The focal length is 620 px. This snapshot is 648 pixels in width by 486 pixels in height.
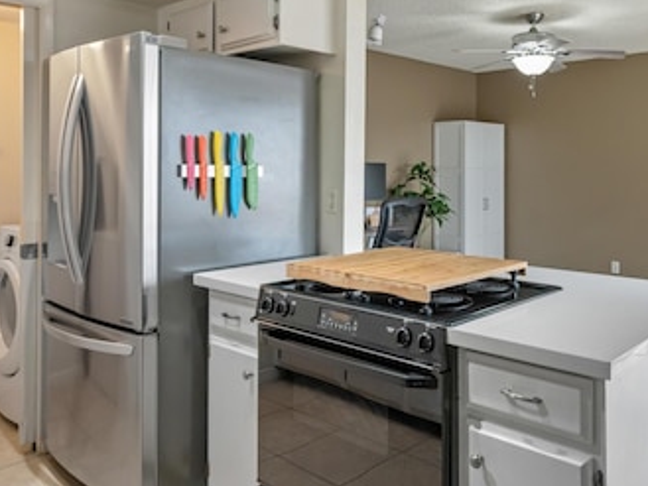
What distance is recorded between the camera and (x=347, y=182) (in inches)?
112

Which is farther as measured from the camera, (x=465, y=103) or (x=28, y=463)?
(x=465, y=103)

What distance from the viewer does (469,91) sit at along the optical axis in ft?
22.2

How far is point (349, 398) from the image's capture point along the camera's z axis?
182 cm

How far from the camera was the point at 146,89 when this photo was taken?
2311 millimetres

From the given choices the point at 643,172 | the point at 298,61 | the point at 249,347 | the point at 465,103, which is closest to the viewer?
the point at 249,347

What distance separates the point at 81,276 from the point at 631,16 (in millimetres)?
3915

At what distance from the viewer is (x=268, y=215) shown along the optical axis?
272 cm

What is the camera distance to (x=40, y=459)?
316cm

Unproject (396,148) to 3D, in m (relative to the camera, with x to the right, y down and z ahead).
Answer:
(0.73, -0.93, 5.98)

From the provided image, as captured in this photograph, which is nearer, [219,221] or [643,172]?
[219,221]

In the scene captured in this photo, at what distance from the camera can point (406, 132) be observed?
6060mm

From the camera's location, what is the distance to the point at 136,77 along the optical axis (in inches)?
91.3

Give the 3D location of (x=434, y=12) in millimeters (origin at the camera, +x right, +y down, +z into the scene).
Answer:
(792, -1642, 4260)

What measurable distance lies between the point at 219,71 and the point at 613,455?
1.95 m

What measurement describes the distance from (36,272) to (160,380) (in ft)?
3.89

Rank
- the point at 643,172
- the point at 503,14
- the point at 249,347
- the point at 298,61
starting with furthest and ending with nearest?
1. the point at 643,172
2. the point at 503,14
3. the point at 298,61
4. the point at 249,347

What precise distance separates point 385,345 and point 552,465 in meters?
0.52

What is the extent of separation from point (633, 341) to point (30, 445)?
116 inches

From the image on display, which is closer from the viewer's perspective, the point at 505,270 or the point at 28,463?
the point at 505,270

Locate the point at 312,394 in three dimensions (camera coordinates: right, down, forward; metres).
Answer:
(-0.03, 0.47, 1.96)

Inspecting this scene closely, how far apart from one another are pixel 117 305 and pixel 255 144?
825 mm

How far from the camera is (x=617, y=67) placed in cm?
556
